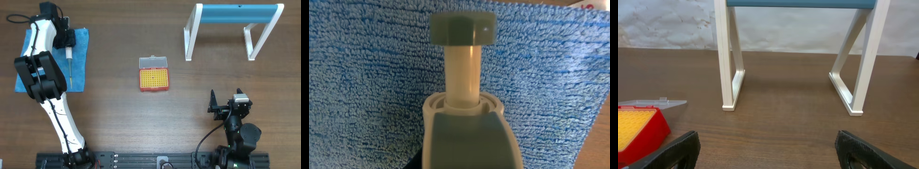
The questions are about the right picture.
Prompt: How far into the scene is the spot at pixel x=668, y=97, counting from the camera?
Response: 39.0 centimetres

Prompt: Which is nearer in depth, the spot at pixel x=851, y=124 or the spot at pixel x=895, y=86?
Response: the spot at pixel x=851, y=124

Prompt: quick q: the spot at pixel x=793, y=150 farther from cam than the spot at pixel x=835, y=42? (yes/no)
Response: no

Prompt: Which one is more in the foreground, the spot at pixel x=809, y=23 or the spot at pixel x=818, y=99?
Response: the spot at pixel x=818, y=99

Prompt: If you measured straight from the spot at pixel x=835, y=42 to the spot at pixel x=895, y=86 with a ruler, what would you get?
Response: 25.5 centimetres

